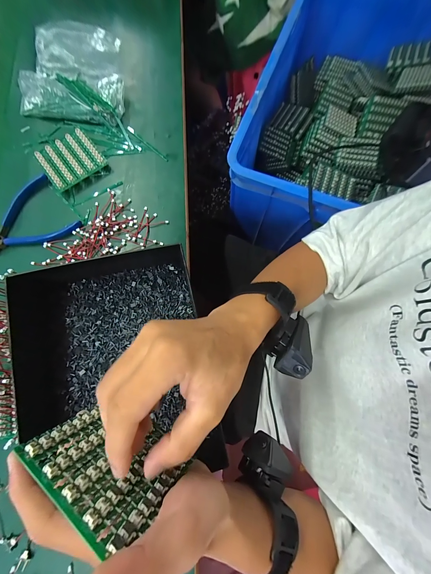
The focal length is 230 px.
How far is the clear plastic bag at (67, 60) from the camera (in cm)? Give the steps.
Edges: (17, 81), (124, 81)
Actual size ≈ 17.1 cm
Size in pixels = 124 − 17 = 107 px
Distance from the camera = focal length × actual size / size in pixels = 230 × 17.1 / 107 = 36.8 cm
